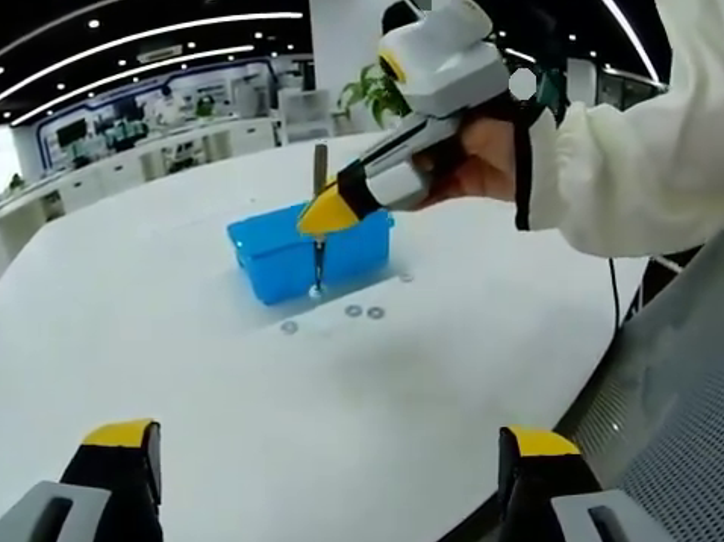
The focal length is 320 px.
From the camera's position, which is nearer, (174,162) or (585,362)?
(585,362)

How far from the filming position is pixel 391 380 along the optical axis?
23.1cm

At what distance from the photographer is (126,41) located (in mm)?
2699

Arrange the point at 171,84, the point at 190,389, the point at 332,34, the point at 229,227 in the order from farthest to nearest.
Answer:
the point at 171,84 → the point at 332,34 → the point at 229,227 → the point at 190,389

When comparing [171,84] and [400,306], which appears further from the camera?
[171,84]

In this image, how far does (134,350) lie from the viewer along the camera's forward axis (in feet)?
0.82

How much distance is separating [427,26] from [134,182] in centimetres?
269.4

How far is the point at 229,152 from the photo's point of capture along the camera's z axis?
2.40 metres

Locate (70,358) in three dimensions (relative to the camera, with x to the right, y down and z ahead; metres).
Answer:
(-0.312, 0.095, 0.229)

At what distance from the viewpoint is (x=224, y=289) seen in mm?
335

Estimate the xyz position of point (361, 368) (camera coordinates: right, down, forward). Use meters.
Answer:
(0.000, 0.076, 0.242)

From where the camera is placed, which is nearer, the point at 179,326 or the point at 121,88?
the point at 179,326

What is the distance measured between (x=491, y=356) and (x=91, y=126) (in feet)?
20.04

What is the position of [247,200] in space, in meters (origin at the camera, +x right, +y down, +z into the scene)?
(-0.223, -0.139, 0.591)

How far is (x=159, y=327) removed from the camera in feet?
0.92

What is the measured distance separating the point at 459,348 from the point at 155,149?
114.75 inches

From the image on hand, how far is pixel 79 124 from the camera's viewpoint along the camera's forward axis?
315.2 cm

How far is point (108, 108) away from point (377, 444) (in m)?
6.08

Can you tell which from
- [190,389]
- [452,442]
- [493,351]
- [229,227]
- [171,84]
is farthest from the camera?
[171,84]

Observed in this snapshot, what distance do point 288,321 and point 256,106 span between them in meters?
3.31

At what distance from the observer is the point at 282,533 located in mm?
132

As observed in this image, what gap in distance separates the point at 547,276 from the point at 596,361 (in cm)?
13.6

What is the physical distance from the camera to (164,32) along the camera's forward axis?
319.6 cm
